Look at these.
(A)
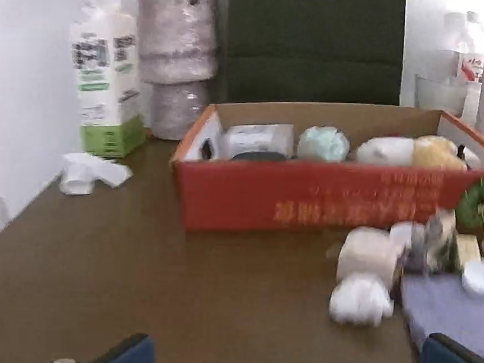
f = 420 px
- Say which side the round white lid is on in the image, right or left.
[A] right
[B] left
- [A]
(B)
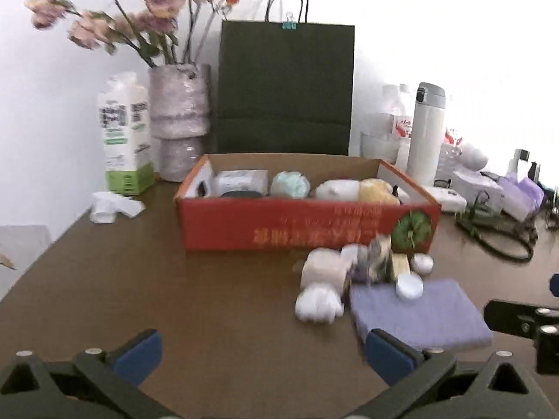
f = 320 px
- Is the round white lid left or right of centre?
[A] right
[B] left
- [A]
